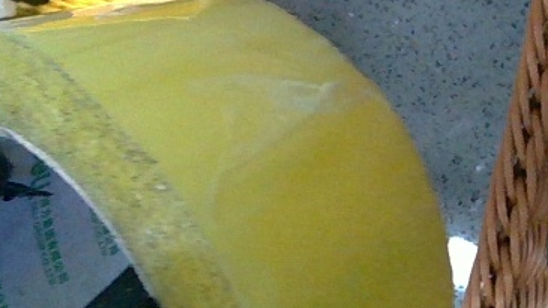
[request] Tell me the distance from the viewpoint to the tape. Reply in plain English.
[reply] The camera sees the tape at a depth of 0.079m.
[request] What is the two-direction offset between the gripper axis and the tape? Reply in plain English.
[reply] In its own frame, the gripper should go toward the tape by 0.021m to the left and 0.024m up.
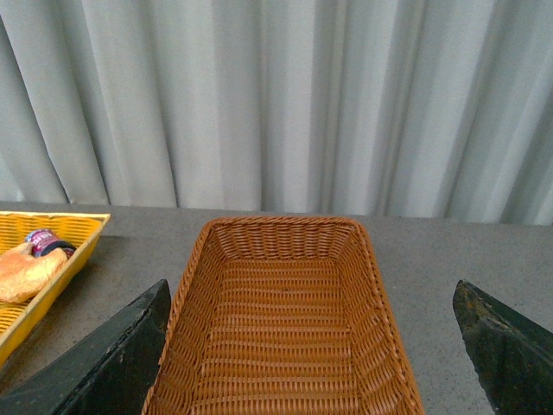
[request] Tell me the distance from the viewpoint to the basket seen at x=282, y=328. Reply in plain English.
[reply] The camera sees the basket seen at x=282, y=328 at a depth of 0.421m.
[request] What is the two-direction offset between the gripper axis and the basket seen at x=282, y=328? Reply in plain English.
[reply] In its own frame, the gripper should go toward the basket seen at x=282, y=328 by 0.002m to the left and 0.265m down.
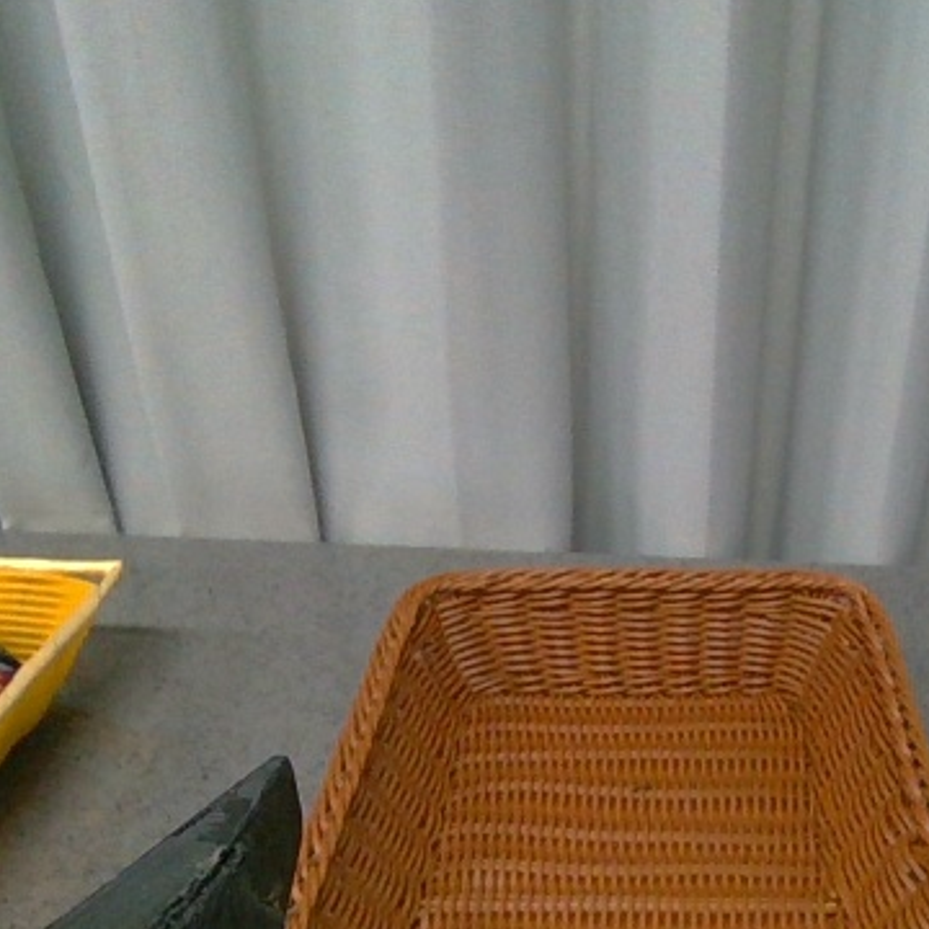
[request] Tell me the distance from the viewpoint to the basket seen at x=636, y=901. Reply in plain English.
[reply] The camera sees the basket seen at x=636, y=901 at a depth of 0.422m.
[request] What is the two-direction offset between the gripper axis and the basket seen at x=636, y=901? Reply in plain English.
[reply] In its own frame, the gripper should go toward the basket seen at x=636, y=901 by 0.002m to the left and 0.266m down.
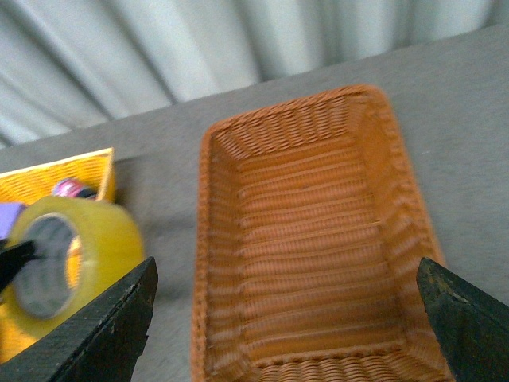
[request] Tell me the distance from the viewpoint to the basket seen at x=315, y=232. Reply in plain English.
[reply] The camera sees the basket seen at x=315, y=232 at a depth of 0.385m.
